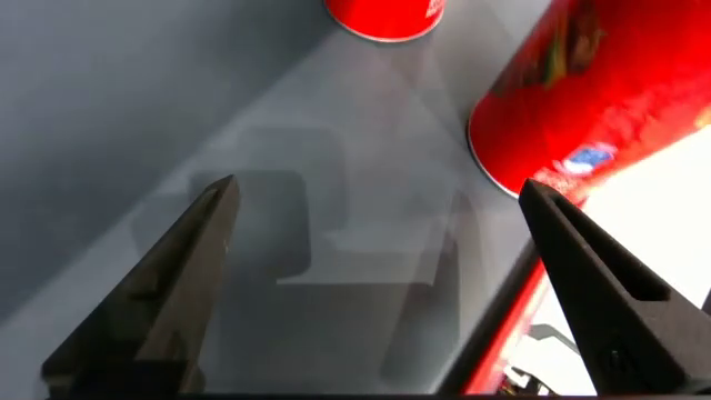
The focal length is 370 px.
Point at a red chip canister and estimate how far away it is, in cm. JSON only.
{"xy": [381, 20], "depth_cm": 17.5}
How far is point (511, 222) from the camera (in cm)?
16.0
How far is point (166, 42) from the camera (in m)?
0.180
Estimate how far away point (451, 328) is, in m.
0.142
